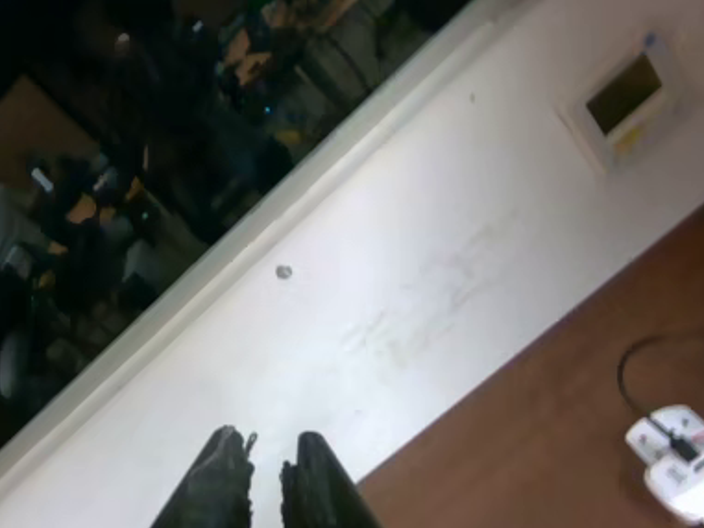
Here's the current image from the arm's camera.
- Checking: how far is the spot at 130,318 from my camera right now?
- The depth is 703 millimetres.
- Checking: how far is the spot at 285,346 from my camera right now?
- The depth is 730 millimetres.
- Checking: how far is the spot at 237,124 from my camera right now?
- The depth is 662 millimetres.
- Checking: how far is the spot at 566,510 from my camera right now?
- The depth is 679 millimetres.
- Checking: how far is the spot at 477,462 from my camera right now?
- The depth is 776 millimetres.
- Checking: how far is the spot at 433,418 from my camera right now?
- The depth is 855 millimetres.
